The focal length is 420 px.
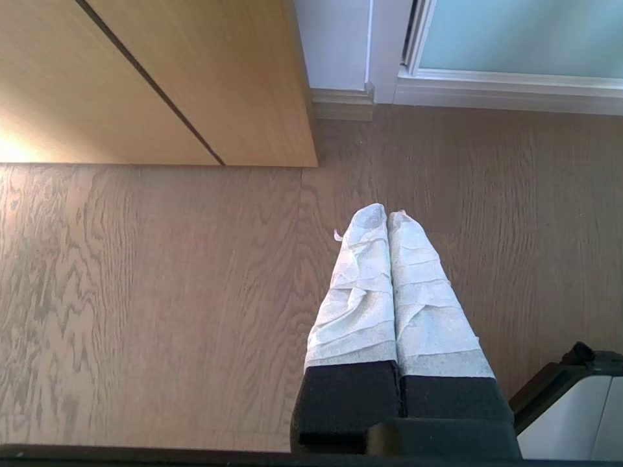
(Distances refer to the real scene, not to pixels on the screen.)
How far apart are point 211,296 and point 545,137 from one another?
2.143ft

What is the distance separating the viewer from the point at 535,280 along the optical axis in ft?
2.281

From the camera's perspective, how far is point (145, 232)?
0.749m

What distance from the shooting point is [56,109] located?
0.560m

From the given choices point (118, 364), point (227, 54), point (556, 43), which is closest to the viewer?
point (227, 54)

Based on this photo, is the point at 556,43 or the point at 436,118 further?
the point at 436,118

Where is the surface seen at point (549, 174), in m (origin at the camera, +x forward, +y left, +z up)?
(0.727, -0.424, 0.106)

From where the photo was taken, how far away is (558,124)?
742 mm

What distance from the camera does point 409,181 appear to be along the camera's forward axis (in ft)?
2.439

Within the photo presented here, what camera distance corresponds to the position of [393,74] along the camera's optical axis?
678 millimetres

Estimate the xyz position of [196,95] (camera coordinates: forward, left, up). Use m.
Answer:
(0.506, 0.133, 0.160)

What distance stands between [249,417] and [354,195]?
407 millimetres

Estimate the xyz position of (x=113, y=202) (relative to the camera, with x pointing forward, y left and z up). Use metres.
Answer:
(0.762, 0.343, 0.053)

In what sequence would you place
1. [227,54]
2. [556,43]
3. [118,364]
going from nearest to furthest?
[227,54]
[556,43]
[118,364]

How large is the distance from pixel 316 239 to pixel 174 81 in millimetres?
351

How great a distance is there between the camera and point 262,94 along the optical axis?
49.4 centimetres

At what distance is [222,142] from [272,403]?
417mm

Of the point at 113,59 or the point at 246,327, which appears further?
the point at 246,327

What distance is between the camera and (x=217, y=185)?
0.760 meters

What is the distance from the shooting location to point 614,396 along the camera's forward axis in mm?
412

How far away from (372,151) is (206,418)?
1.734ft

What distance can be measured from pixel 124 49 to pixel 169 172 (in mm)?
356

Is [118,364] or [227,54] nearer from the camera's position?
[227,54]
